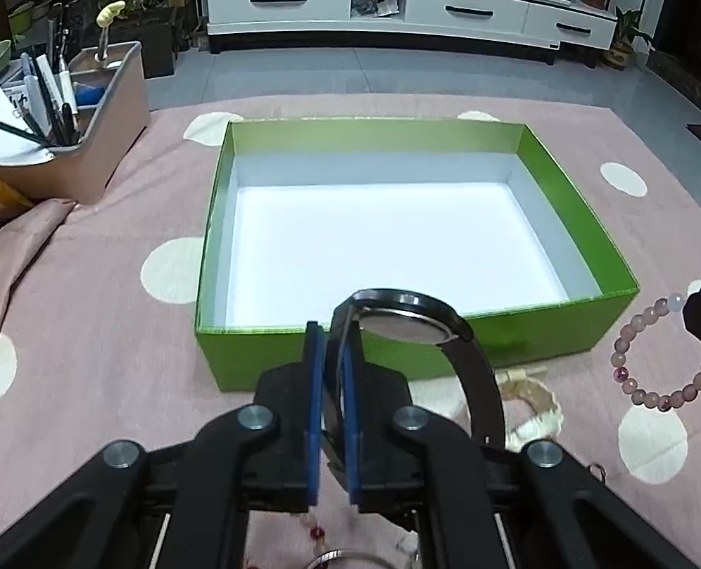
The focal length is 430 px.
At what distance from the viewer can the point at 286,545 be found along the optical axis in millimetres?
207

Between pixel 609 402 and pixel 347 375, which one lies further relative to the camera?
pixel 609 402

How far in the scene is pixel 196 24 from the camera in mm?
1556

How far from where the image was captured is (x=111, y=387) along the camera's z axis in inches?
9.94

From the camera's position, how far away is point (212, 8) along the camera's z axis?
141.9 cm

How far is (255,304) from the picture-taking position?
30.5 centimetres

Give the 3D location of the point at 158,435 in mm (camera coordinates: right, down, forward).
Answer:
(-116, 97, 238)

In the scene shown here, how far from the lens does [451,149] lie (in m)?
0.378

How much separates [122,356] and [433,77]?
163.7cm

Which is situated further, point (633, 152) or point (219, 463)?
point (633, 152)

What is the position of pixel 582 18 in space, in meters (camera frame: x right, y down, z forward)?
(1.192, -1.268, 1.626)

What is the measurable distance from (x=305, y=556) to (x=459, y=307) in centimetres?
20.4

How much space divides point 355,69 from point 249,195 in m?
1.413

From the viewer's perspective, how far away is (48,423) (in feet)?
0.744

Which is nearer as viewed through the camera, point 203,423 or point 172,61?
point 203,423

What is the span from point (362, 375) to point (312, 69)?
5.476 feet

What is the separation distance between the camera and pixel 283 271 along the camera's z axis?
0.327 m

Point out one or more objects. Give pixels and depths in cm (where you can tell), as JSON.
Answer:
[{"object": "black watch", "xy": [411, 322], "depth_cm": 11.9}, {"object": "pen holder", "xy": [96, 122], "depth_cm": 33.1}, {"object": "open green box", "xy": [575, 206], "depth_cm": 30.8}, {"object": "cream bracelet", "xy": [529, 402]}]
